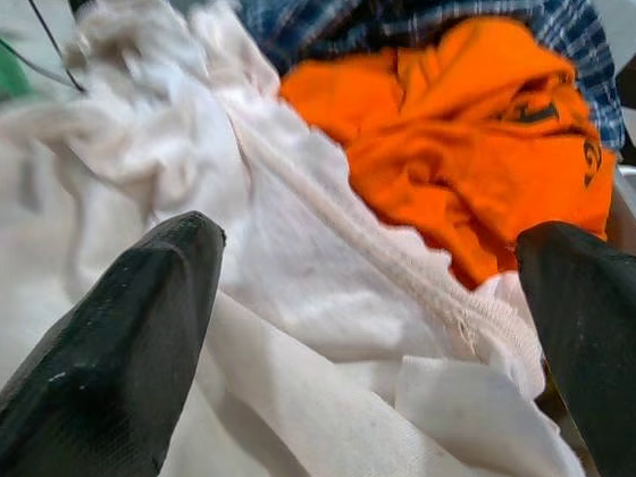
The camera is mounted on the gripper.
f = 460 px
### From where this photo was taken, how far away is the surface at 390,281?
5.5 in

### what depth is the surface at 139,333 at
2.5 in

### Identify whichever of the surface at 350,31 and the surface at 419,295 lies farther from the camera.
the surface at 350,31

